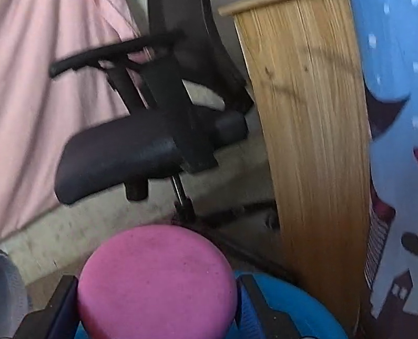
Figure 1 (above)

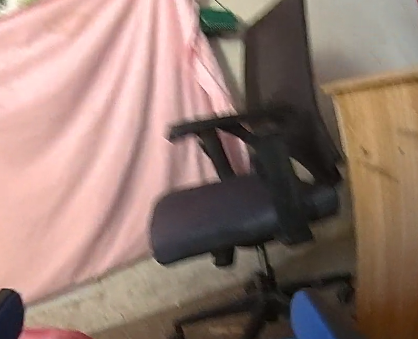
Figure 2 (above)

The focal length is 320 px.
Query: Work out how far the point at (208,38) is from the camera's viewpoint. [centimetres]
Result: 120.0
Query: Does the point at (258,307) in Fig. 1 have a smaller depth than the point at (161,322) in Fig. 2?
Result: Yes
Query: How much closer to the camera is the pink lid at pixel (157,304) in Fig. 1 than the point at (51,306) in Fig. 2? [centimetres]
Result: 97.9
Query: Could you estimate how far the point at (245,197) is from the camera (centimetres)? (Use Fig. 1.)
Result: 130.2
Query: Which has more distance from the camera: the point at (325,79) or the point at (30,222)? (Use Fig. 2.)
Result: point at (325,79)
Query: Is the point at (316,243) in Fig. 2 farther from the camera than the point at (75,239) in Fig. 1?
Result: Yes
